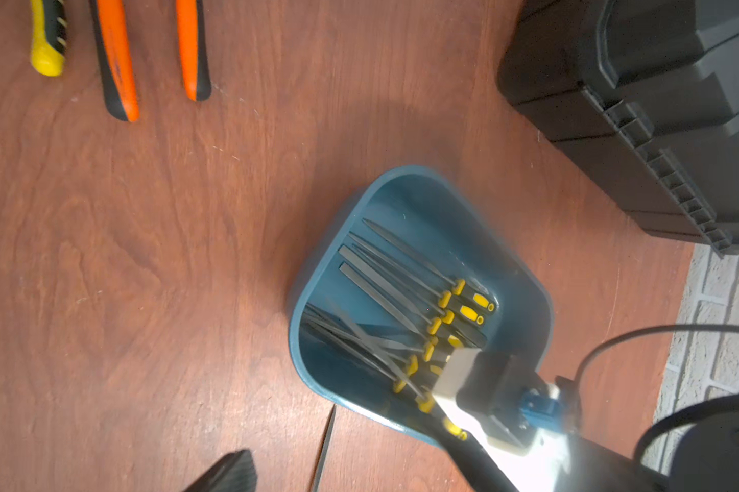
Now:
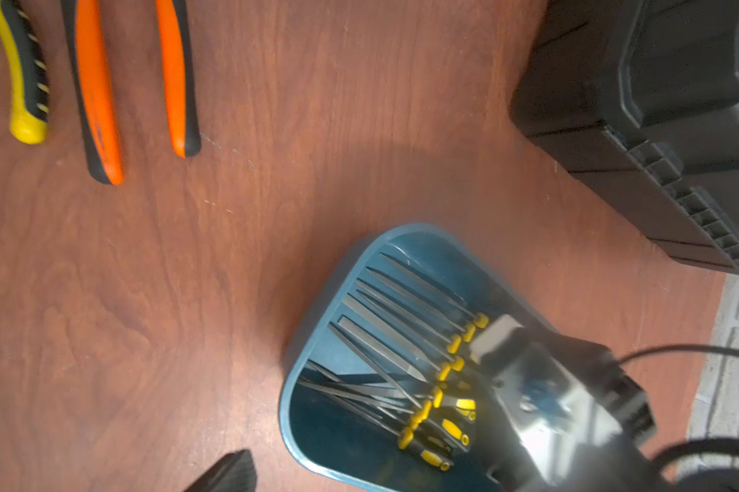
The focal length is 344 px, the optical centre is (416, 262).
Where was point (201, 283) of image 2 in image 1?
[209, 226]
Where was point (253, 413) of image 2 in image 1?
[257, 357]
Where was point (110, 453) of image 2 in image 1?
[121, 388]
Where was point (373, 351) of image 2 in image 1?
[370, 300]
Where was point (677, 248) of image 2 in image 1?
[649, 218]
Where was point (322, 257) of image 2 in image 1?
[322, 209]
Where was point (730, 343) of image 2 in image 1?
[696, 316]
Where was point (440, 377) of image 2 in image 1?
[431, 331]
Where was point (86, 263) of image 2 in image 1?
[99, 199]
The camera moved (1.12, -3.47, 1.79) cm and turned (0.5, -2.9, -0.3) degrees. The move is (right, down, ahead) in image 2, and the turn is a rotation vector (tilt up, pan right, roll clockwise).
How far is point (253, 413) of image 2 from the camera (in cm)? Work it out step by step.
In image 1: (257, 357)
Lens distortion: small, but non-square pixels can throw off triangulation
Estimated depth ~ 25.5 cm
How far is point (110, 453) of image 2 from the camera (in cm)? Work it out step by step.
In image 1: (121, 388)
Lens distortion: small, but non-square pixels can throw off triangulation
Estimated depth ~ 21.7 cm
